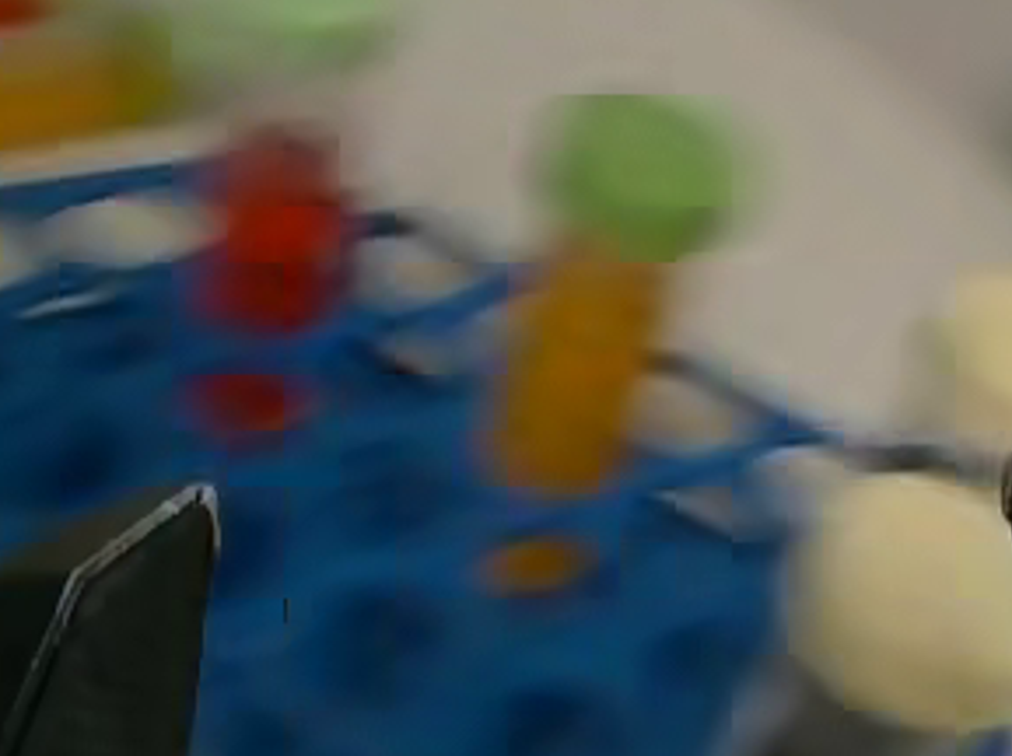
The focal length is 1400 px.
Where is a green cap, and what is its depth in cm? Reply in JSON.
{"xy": [642, 169], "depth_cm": 21.9}
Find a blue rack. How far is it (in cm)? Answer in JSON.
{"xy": [488, 754], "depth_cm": 22.4}
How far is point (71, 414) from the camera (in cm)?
25.4
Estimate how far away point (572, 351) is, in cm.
24.1
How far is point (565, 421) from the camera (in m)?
0.253
